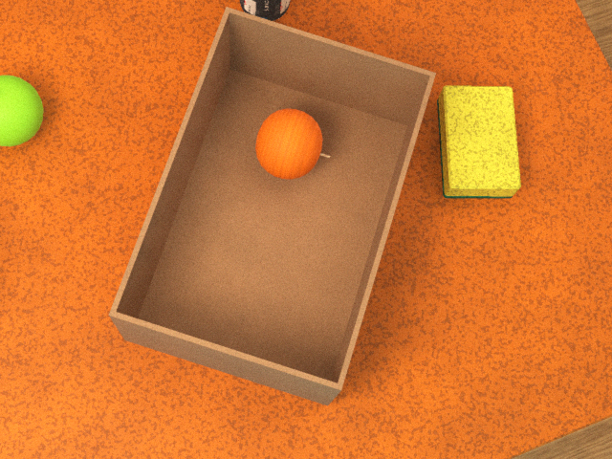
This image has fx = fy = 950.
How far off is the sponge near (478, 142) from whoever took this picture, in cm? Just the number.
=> 94.0
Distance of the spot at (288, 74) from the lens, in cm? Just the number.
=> 94.5
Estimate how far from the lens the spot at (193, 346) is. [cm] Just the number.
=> 79.7
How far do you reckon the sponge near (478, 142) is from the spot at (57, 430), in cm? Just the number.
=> 48.5
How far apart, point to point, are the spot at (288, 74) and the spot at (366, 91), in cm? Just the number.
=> 8.1
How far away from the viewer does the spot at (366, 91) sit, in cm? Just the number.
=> 92.8
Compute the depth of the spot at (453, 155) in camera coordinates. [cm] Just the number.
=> 93.4
